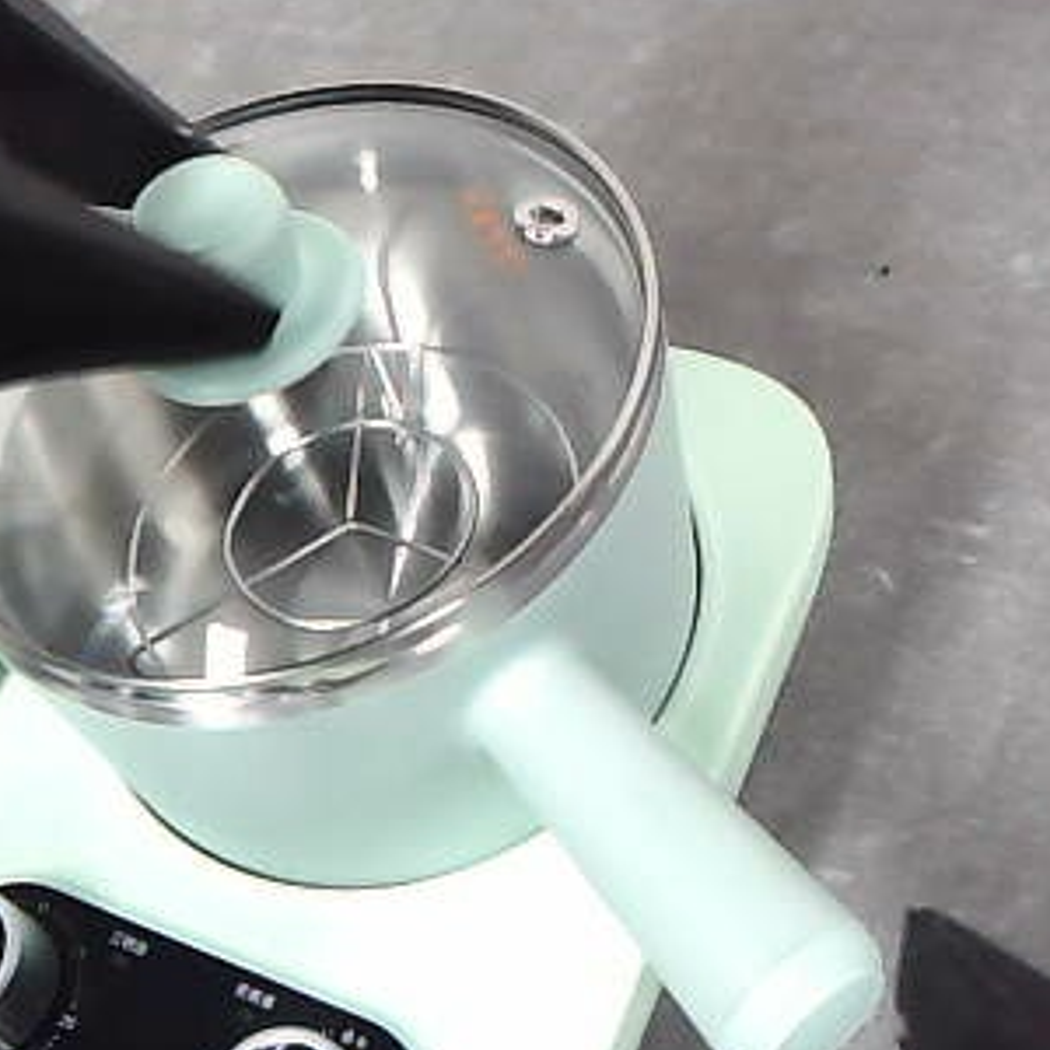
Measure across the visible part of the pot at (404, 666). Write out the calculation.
Real size ≈ 12.7 cm
Opposite edges: (87, 730), (690, 536)
Size in the image = √((690 − 87)² + (730 − 536)²) = 633 px
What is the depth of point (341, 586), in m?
0.340
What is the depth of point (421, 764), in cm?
30.0
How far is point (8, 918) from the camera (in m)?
0.341
